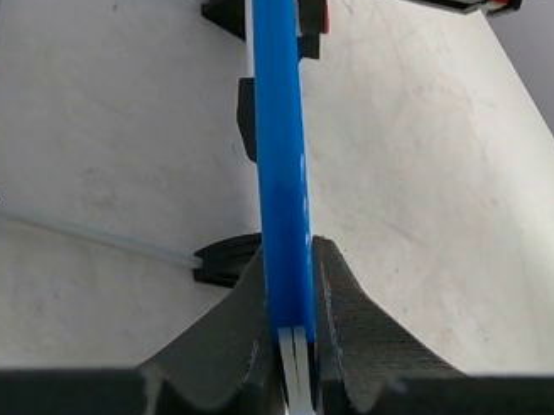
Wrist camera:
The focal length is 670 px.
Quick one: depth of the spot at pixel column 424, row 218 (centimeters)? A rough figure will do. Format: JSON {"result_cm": 45}
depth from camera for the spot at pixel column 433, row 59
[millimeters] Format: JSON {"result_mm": 564}
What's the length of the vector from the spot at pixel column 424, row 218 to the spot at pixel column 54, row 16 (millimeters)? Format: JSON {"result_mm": 271}
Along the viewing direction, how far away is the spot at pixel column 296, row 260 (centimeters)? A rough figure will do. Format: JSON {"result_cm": 10}
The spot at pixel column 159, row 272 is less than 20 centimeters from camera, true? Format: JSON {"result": false}
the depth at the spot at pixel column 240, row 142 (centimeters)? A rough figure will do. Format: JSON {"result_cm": 34}
